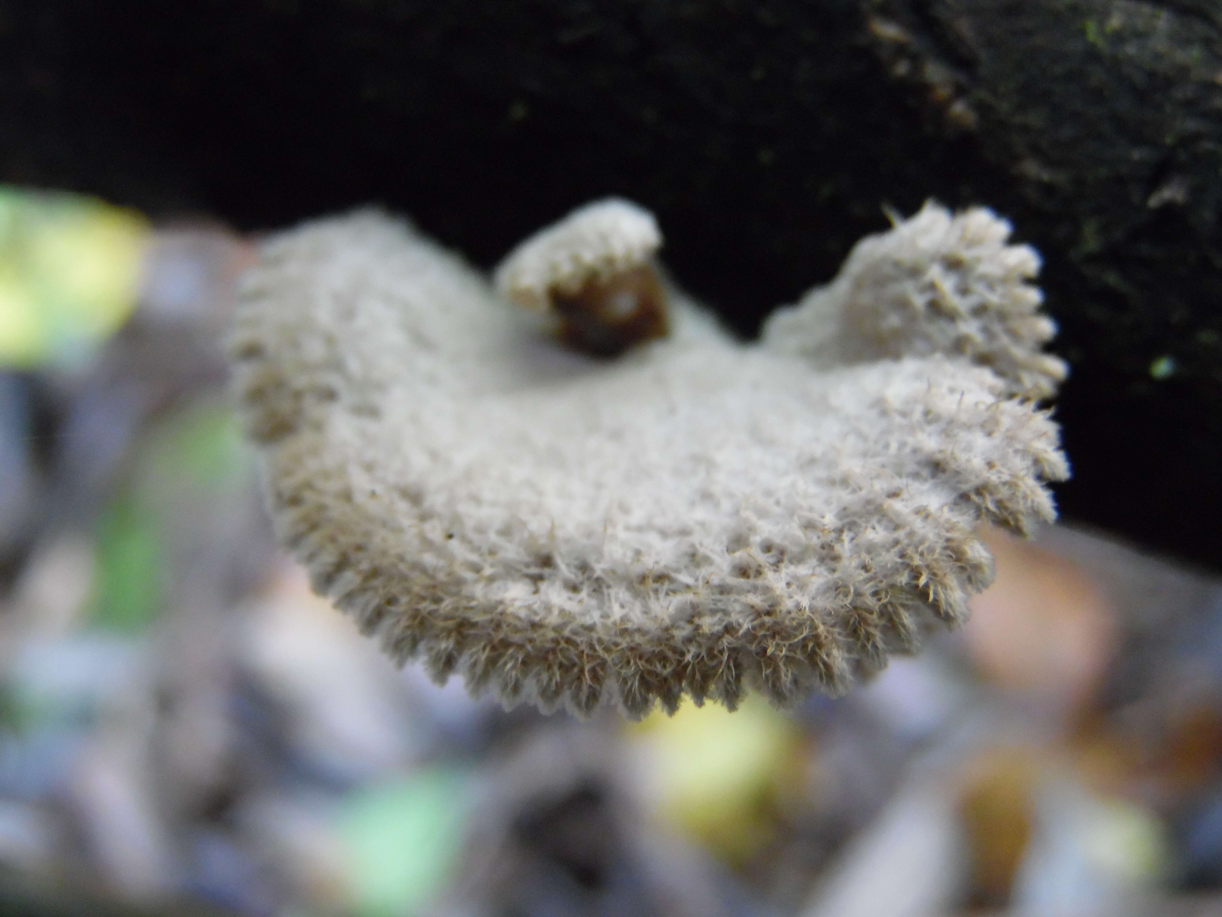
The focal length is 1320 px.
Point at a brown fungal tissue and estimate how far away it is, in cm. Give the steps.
Position in the image: (646, 451)
Endpoints: (256, 439), (1062, 463)
Size in pixels = √((1062 - 256)² + (463 - 439)²) = 806 px
Real size ≈ 2.4 cm
Distance from the camera = focal length · real size / size in pixels = 1320 · 2.4 / 806 = 3.9 cm
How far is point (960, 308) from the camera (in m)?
0.039
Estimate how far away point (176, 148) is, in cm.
4.8
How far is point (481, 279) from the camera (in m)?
0.048
